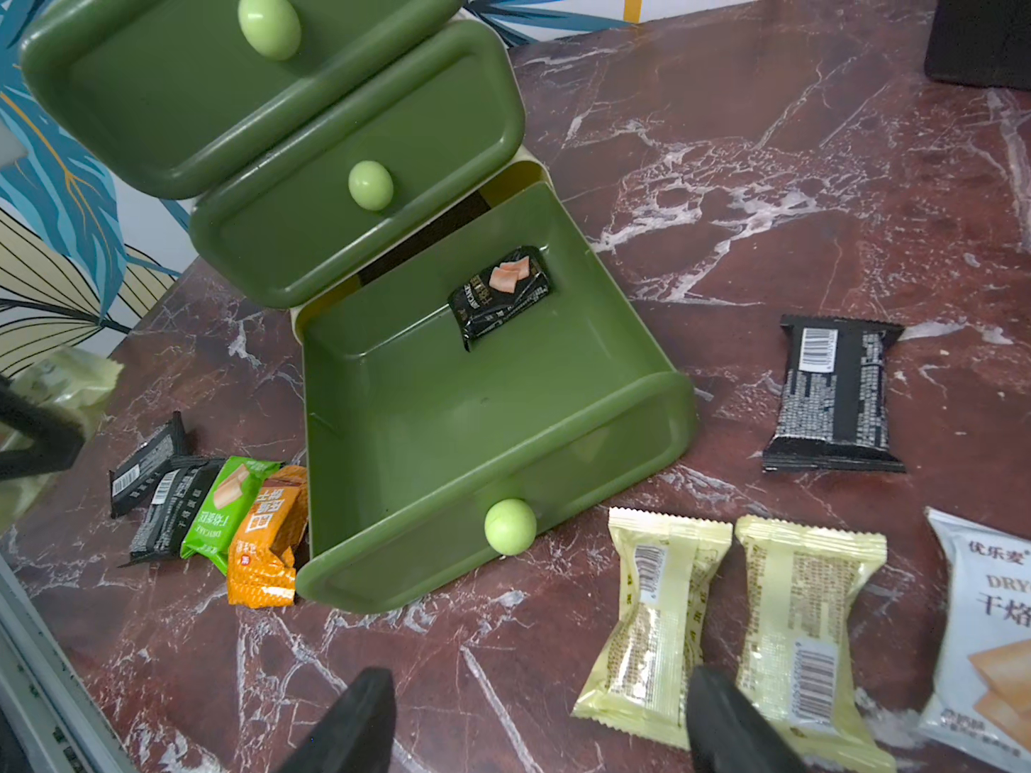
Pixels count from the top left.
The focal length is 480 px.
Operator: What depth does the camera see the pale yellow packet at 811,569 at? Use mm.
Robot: Somewhere near 186 mm.
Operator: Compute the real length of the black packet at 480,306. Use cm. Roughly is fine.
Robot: close to 7 cm
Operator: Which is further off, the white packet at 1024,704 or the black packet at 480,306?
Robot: That's the black packet.
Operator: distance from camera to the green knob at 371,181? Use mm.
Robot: It's roughly 264 mm from the lens.
